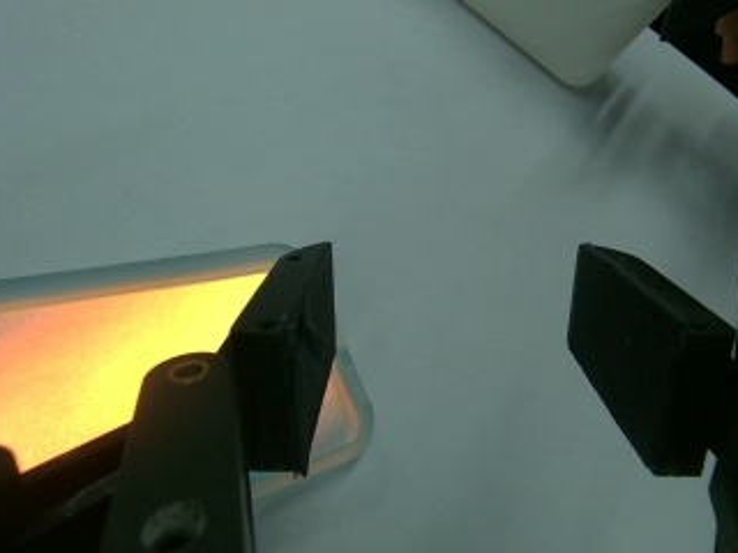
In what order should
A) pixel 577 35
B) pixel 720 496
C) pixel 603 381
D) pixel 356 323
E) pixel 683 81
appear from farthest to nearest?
pixel 683 81, pixel 577 35, pixel 356 323, pixel 603 381, pixel 720 496

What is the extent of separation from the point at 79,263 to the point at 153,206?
3.1 cm

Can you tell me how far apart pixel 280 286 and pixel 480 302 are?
5.23 inches

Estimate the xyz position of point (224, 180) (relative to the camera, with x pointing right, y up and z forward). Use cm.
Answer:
(-5.3, 3.6, 19.1)

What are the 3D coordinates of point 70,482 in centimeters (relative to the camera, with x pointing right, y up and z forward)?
(-3.6, -2.5, 6.3)

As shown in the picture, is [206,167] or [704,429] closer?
[704,429]

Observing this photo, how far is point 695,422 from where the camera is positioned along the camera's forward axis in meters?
0.075

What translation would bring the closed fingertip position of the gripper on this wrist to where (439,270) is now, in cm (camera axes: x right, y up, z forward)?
(1.2, 0.4, 9.7)

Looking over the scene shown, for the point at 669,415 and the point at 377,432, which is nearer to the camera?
the point at 669,415

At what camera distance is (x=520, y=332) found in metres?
0.206

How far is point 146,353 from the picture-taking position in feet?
0.490

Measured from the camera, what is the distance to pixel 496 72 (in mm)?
306

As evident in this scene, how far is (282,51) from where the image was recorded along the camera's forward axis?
24.2 centimetres

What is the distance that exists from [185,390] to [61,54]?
184 mm

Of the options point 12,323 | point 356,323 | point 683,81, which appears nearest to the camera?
point 12,323

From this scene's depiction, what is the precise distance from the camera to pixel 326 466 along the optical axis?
15.1 centimetres

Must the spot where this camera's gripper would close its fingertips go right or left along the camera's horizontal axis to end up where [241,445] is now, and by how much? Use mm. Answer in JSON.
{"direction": "left", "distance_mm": 32}

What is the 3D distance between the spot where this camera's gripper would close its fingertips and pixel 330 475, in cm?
7.6

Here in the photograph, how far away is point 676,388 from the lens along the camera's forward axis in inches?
2.93

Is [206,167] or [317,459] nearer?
[317,459]

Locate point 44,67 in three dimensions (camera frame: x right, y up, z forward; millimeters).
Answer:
(-117, 76, 189)

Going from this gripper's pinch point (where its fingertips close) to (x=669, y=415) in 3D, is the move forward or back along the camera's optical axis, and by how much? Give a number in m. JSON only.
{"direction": "back", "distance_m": 0.035}

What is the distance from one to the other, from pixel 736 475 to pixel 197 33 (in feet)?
0.808

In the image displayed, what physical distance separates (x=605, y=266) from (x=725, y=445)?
0.127 ft

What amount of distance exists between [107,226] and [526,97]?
0.248 m

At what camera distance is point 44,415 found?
133 millimetres

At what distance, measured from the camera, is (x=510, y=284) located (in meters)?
0.218
